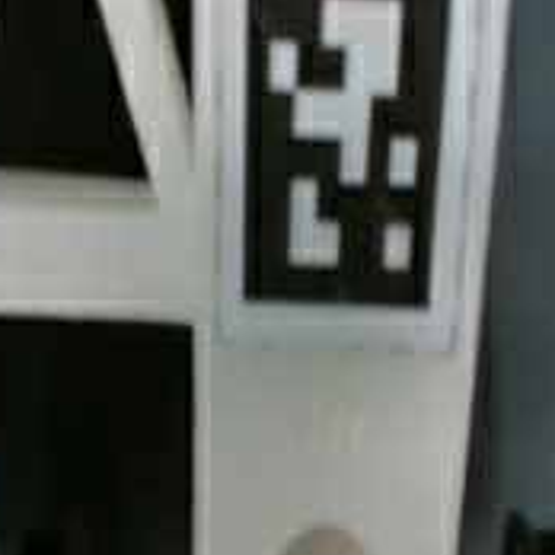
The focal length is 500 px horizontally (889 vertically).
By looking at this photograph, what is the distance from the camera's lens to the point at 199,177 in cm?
5.2

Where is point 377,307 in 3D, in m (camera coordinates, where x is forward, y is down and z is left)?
(0.055, 0.002, -0.011)

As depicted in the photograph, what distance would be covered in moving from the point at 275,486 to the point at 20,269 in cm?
3.4

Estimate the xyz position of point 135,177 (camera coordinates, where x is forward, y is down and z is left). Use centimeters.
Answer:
(7.9, -0.9, 2.2)

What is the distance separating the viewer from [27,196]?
0.061 m

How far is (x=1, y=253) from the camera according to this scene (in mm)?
60

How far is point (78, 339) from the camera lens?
0.083 m

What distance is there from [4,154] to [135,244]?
3.2cm

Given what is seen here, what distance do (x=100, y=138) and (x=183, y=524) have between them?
1.58 inches

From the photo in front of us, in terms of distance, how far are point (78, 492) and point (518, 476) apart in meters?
0.079

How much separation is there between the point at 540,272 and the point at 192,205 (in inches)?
2.39

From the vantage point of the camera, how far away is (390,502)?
0.059 metres

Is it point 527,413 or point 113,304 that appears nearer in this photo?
point 113,304

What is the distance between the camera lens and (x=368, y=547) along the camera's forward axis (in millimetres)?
60

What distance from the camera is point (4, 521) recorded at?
0.087 m

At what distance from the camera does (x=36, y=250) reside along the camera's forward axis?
0.197 ft

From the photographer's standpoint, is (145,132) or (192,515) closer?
(145,132)

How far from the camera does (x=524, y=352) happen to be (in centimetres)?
8.9

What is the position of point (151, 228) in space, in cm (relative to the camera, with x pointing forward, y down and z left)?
(6.0, -0.3, 1.5)

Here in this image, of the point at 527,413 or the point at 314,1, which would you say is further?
the point at 527,413
